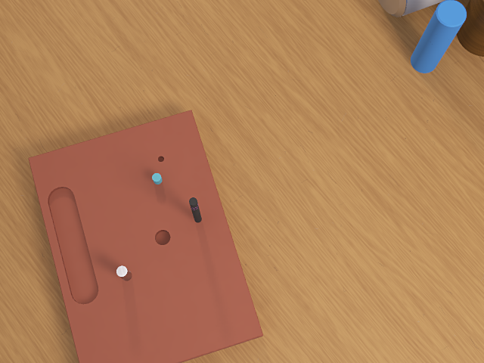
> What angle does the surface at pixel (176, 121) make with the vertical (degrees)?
90 degrees
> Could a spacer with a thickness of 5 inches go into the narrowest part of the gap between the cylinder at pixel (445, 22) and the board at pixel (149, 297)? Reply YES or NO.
YES
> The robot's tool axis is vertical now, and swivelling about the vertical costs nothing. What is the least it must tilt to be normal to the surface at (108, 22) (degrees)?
0 degrees
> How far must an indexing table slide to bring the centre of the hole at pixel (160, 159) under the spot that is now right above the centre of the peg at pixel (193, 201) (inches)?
2 inches
